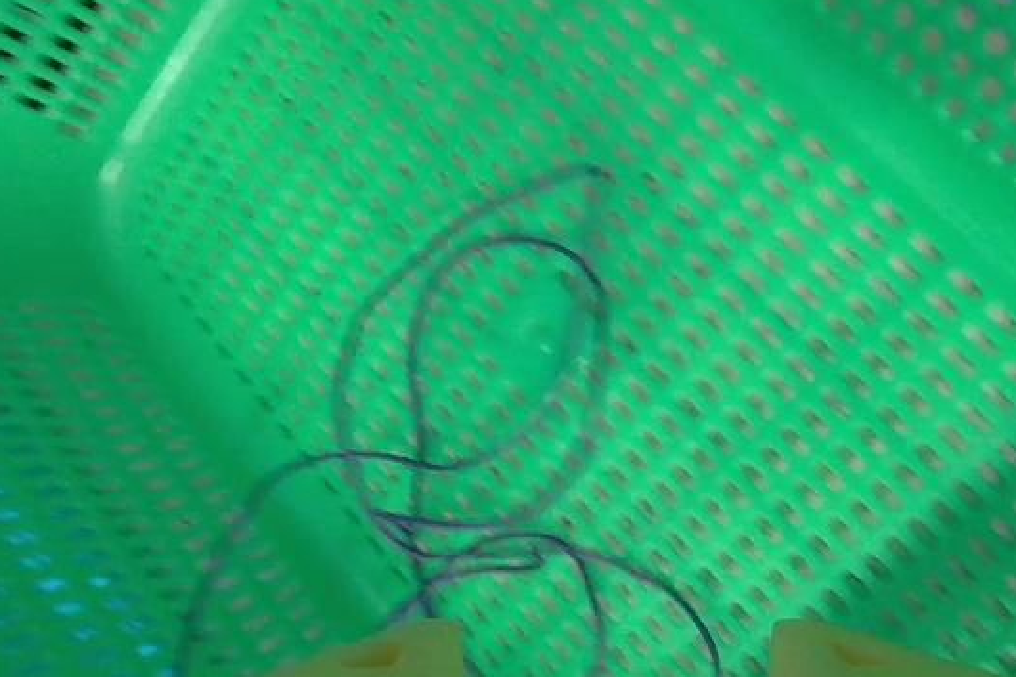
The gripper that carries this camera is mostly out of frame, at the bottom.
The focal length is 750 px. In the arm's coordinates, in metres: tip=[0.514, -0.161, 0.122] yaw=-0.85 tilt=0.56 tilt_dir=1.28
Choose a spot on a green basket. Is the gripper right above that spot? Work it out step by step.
Green basket: pixel (904, 232)
Where the gripper would land: (739, 517)
Offset right in the image: about 0.040 m
Offset up in the image: about 0.068 m
Image right, in the arm's axes = (cos(yaw), sin(yaw)) = (cos(-0.85), sin(-0.85)) = (0.660, -0.751)
Image up, in the arm's axes = (-sin(yaw), cos(yaw)) = (0.751, 0.660)
Move = offset right * image right + offset up * image up = 0.040 * (0.660, -0.751) + 0.068 * (0.751, 0.660) = (0.077, 0.015) m
Target = tip + move = (0.514, -0.161) + (0.077, 0.015) = (0.591, -0.146) m
Distance to move = sqrt(0.077^2 + 0.015^2) = 0.078 m
Lined up (within 0.02 m)? 0.078 >= 0.02, so no
